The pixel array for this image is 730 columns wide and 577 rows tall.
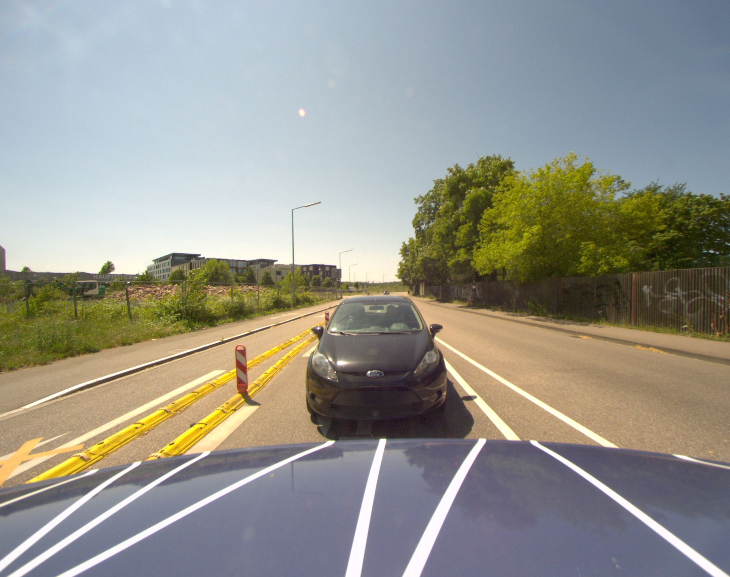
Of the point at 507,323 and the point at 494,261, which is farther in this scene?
the point at 494,261

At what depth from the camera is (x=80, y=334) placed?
8.67 m

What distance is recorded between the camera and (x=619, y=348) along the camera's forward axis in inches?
320

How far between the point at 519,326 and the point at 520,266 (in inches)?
149

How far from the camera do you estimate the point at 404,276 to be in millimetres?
67662

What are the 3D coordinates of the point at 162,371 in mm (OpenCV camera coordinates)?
(-4435, 1842, 6783)

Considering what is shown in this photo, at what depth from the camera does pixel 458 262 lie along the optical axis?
2514 cm

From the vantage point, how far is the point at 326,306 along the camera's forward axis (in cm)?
2991

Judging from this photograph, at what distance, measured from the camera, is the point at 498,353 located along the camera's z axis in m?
7.48

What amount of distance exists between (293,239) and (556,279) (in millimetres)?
19141

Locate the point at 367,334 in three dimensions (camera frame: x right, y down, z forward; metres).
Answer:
(0.07, 0.88, 5.64)

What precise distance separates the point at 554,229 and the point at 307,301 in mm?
22101

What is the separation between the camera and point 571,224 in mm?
13668

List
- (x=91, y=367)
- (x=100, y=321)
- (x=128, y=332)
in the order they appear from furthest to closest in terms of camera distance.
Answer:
(x=100, y=321), (x=128, y=332), (x=91, y=367)

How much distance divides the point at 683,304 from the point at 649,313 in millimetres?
1190

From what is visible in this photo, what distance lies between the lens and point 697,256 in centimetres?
4048

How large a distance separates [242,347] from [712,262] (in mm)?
68485

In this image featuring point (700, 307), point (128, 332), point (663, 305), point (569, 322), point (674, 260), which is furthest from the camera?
point (674, 260)

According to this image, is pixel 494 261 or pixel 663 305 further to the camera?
pixel 494 261

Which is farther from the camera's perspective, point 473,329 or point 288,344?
point 473,329

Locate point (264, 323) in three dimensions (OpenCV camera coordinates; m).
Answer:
(-5.07, 1.79, 15.32)

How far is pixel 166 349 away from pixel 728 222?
7185cm

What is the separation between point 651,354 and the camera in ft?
23.5
